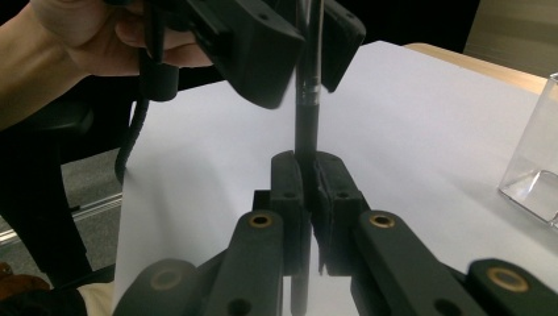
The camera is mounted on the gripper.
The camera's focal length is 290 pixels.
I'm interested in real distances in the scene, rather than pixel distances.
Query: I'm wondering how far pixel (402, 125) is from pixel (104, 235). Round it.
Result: 49 inches.
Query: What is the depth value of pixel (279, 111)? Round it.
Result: 16 inches.
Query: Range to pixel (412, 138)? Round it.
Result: 12 inches.
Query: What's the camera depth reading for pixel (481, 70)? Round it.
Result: 19 inches.
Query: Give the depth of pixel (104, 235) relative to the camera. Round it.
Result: 46 inches.
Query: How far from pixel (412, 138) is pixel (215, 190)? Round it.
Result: 9 inches.
